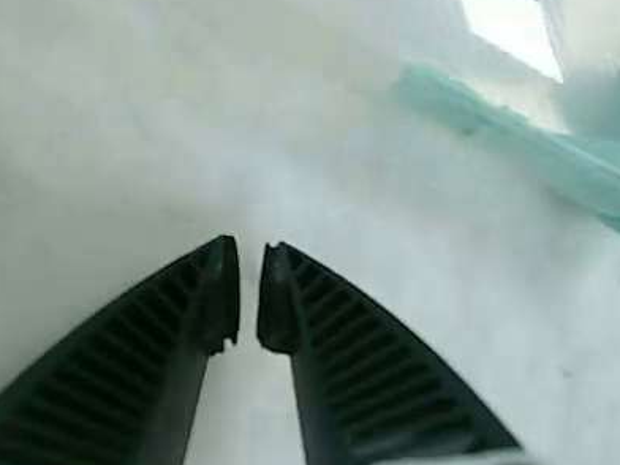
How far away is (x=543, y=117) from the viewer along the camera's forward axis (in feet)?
0.53

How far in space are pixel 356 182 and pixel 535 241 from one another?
42 mm

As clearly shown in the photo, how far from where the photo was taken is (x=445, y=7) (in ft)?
0.52

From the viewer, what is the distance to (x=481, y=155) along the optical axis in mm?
159

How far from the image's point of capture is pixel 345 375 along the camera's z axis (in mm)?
100

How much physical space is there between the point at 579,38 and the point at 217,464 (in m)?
0.12

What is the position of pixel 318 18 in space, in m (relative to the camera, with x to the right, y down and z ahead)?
(0.002, -0.048, 0.155)

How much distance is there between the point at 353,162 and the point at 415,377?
6.6 cm

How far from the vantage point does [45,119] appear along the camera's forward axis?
0.484ft

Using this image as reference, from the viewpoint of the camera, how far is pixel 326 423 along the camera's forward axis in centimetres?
9.3

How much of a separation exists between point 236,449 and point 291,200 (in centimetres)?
5.3

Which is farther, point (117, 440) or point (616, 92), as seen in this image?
point (616, 92)

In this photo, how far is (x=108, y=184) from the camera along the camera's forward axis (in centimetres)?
14.9

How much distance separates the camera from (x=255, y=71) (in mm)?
153

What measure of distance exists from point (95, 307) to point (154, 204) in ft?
0.08

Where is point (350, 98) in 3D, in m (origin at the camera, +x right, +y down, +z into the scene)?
(0.009, -0.029, 0.156)

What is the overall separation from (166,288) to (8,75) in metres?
0.06

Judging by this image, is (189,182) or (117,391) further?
(189,182)

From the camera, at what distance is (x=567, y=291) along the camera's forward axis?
160 mm

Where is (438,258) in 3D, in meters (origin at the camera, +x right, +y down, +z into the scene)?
(0.028, 0.006, 0.157)

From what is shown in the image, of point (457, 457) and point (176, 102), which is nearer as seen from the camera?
point (457, 457)
